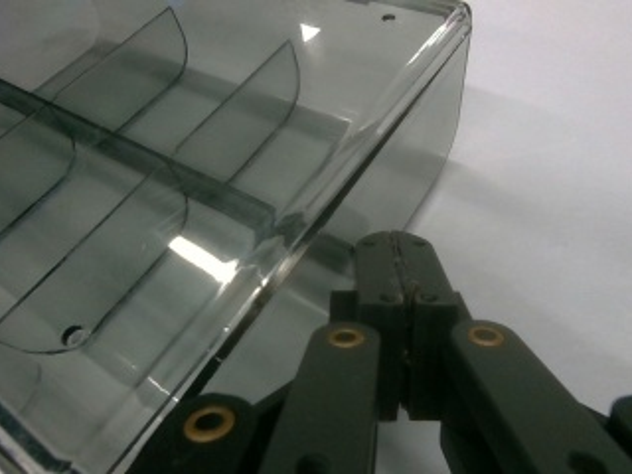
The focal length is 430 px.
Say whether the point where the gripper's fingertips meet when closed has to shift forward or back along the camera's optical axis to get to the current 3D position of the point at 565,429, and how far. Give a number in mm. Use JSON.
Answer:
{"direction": "back", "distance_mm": 63}

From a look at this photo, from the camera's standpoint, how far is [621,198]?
0.175m

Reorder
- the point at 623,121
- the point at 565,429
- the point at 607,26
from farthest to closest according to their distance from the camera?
the point at 607,26 → the point at 623,121 → the point at 565,429

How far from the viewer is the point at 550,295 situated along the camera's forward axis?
159 millimetres

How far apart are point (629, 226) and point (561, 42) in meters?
0.129

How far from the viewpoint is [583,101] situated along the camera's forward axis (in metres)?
0.209

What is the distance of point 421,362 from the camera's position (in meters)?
0.076

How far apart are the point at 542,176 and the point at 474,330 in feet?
0.490

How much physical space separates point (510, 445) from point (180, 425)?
0.041 m

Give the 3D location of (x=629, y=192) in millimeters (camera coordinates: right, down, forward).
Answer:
(137, -19, 176)

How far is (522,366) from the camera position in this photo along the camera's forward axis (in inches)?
2.39

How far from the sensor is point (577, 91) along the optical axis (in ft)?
0.702

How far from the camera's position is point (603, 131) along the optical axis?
0.197 metres

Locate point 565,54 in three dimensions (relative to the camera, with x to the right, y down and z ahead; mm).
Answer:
(141, -103, 231)

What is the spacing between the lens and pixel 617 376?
0.139 meters

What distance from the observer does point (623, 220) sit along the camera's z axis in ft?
0.557

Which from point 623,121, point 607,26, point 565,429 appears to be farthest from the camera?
point 607,26

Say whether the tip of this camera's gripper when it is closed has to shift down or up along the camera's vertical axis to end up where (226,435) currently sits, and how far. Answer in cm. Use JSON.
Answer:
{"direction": "down", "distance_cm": 1.8}

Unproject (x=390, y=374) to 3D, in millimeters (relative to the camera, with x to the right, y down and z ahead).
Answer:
(13, 24, 75)

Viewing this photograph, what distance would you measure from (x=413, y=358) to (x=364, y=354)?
16 mm

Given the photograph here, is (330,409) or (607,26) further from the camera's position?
(607,26)

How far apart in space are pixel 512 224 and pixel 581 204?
0.105ft

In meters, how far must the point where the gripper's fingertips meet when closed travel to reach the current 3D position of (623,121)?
0.171

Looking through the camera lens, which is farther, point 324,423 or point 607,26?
point 607,26

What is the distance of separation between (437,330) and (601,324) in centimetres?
11.2

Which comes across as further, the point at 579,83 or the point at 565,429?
the point at 579,83

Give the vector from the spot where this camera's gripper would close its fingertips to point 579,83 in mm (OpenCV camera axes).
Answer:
(123, -88, 105)
